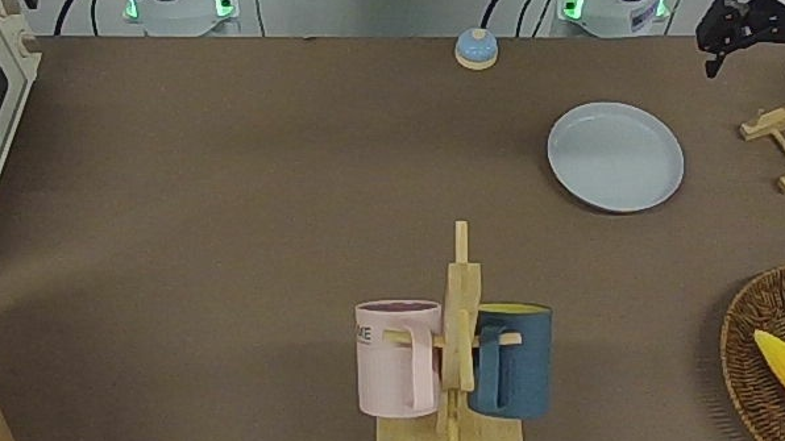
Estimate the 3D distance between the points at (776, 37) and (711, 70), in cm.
7.4
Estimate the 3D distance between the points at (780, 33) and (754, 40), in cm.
2.6
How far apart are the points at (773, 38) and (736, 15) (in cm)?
5.0
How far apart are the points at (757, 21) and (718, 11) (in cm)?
4.0
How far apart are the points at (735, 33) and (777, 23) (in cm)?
4.2
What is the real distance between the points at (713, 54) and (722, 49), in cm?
1.7
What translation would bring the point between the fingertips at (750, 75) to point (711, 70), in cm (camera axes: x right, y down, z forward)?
-4.9, -0.3, -1.7
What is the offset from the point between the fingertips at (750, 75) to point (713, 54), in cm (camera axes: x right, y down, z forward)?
-5.3, -1.8, -3.2
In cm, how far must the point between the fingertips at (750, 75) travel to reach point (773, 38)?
7.1
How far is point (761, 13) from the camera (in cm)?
80.2
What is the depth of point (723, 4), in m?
0.809
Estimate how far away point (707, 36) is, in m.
0.834
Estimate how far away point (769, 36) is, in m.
0.816
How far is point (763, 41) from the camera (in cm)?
83.3
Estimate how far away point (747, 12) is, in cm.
81.0
